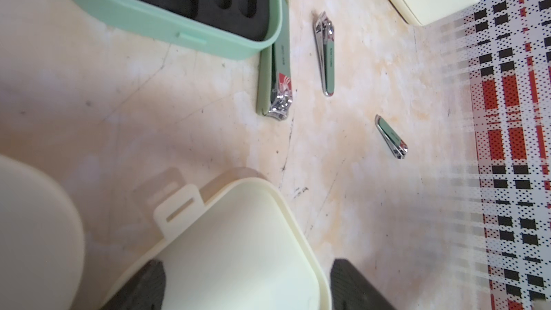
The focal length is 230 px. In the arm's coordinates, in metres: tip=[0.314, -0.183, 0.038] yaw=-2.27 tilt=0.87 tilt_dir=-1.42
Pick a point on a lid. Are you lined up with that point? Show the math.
Lid: pixel (248, 291)
Where the gripper would land if lowered vertically: (214, 256)
Gap right in the picture ≈ 0.021 m
Gap up in the picture ≈ -0.020 m
Picture right, in the arm's axes = (cos(yaw), sin(yaw)) = (cos(-2.27), sin(-2.27)) = (-0.644, -0.765)
Picture up, in the arm's axes = (-sin(yaw), cos(yaw)) = (0.765, -0.644)
Move = gap right × picture right + gap up × picture up = 0.021 × (-0.644, -0.765) + (-0.020) × (0.765, -0.644) = (-0.029, -0.003) m
Goal = tip + move = (0.314, -0.183) + (-0.029, -0.003) = (0.285, -0.186) m
Length of the move = √((-0.029)² + (-0.003)²) = 0.029 m
Lined up (within 0.02 m)? 0.029 ≥ 0.02, so no
